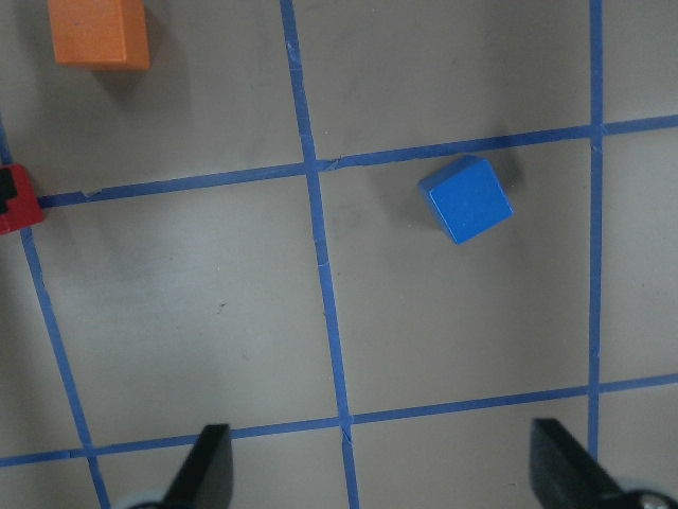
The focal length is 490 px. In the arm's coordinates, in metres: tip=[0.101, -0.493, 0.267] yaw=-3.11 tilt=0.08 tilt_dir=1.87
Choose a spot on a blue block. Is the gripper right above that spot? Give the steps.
Blue block: pixel (464, 195)
Spot straight below the gripper: (348, 263)
Error right in the picture ≈ 0.085 m
Error up in the picture ≈ 0.060 m
Picture right, in the arm's axes = (cos(yaw), sin(yaw)) = (cos(-3.11), sin(-3.11)) = (-1.000, -0.032)
Picture up, in the arm's axes = (-sin(yaw), cos(yaw)) = (0.032, -1.000)
Move = error right × picture right + error up × picture up = 0.085 × (-1.000, -0.032) + 0.060 × (0.032, -1.000) = (-0.083, -0.063) m
Target = tip + move = (0.101, -0.493) + (-0.083, -0.063) = (0.018, -0.556) m
Distance to move = √((-0.083)² + (-0.063)²) = 0.104 m
Lined up (within 0.02 m)? 0.104 ≥ 0.02, so no
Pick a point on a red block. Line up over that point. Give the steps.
Red block: pixel (19, 209)
Spot straight below the gripper: (348, 263)
Error right in the picture ≈ -0.257 m
Error up in the picture ≈ 0.055 m
Picture right, in the arm's axes = (cos(yaw), sin(yaw)) = (cos(-3.11), sin(-3.11)) = (-1.000, -0.032)
Picture up, in the arm's axes = (-sin(yaw), cos(yaw)) = (0.032, -1.000)
Move = error right × picture right + error up × picture up = -0.257 × (-1.000, -0.032) + 0.055 × (0.032, -1.000) = (0.259, -0.047) m
Target = tip + move = (0.101, -0.493) + (0.259, -0.047) = (0.360, -0.540) m
Distance to move = √(0.259² + (-0.047)²) = 0.263 m
Already lined up (within 0.02 m)? 0.263 ≥ 0.02, so no
